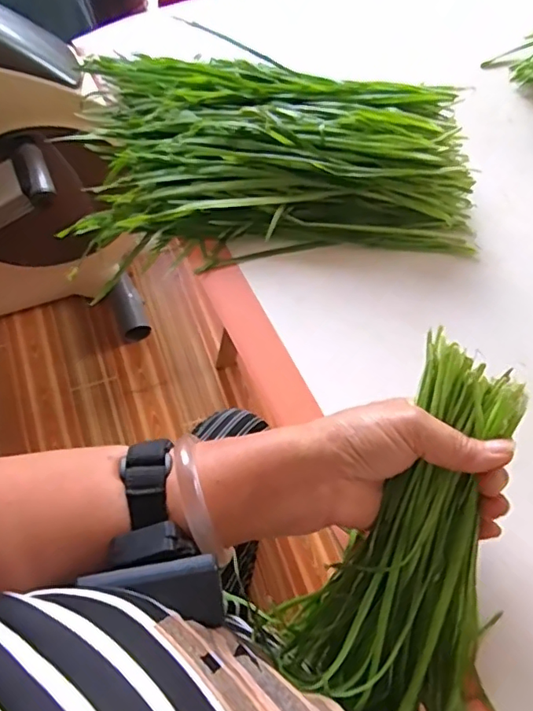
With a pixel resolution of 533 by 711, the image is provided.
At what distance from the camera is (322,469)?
310 millimetres

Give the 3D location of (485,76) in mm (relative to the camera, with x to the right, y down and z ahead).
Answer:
(241, -306, 616)

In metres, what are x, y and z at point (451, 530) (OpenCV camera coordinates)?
(0.106, 0.100, 0.321)

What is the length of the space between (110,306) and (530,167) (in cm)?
87.8

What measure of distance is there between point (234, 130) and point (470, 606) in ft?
1.31

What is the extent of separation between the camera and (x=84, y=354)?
118.6 centimetres

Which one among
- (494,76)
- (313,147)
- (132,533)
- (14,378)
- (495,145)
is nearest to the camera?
(132,533)

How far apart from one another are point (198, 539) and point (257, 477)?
4.5 centimetres

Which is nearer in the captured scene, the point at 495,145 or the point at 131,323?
the point at 495,145

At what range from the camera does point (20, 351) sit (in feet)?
3.89

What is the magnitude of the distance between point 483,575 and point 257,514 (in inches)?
6.50

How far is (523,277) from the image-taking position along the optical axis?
48.3 cm

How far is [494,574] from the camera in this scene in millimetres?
363

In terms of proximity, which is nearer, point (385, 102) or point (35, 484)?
point (35, 484)

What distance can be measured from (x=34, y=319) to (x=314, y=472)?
3.469 ft

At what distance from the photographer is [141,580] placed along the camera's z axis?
268mm

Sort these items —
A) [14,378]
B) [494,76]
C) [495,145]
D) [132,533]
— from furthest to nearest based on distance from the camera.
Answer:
1. [14,378]
2. [494,76]
3. [495,145]
4. [132,533]

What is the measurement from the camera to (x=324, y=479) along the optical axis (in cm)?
31.0

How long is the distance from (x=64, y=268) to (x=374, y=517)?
1014 mm

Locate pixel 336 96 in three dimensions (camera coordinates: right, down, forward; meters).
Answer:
(0.061, -0.228, 0.494)

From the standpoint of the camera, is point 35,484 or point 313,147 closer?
point 35,484

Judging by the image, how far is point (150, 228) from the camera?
1.528 feet

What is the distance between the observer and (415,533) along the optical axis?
12.54 inches
